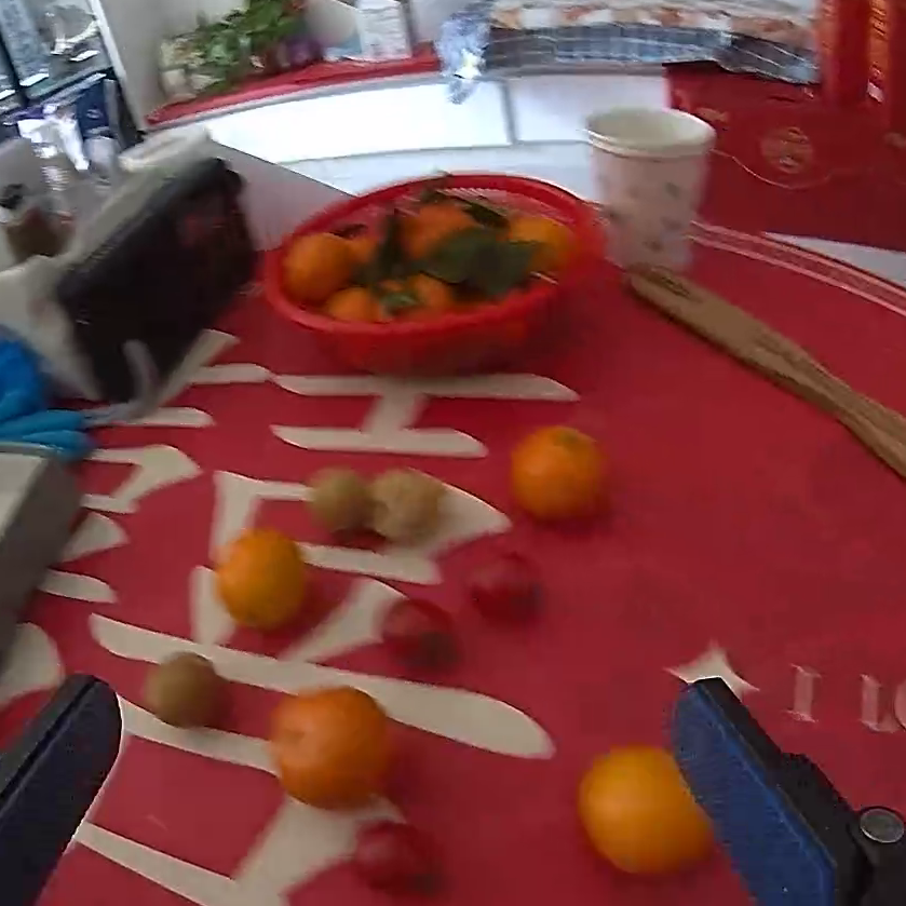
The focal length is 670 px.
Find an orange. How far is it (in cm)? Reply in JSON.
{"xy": [640, 815], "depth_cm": 14.5}
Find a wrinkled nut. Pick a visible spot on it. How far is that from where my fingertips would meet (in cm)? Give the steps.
Where the fingertips would meet: pixel (397, 671), depth ~ 12.9 cm
Wrinkled nut: pixel (406, 498), depth ~ 24.1 cm
Ahead = object depth - fingertip depth = 24.1 - 12.9 = 11.2 cm
Right of the fingertips ~ 0.4 cm
Down from the fingertips ~ -3.3 cm
Straight-line distance = sqrt(ahead**2 + right**2 + down**2) = sqrt(11.2**2 + 0.4**2 + (-3.3)**2) = 11.7 cm
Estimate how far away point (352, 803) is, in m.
0.175
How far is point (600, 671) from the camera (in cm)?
20.4
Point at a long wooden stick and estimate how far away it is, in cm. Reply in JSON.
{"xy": [898, 440], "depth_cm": 22.5}
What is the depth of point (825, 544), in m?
0.213
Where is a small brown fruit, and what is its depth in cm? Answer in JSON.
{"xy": [184, 693], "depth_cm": 20.7}
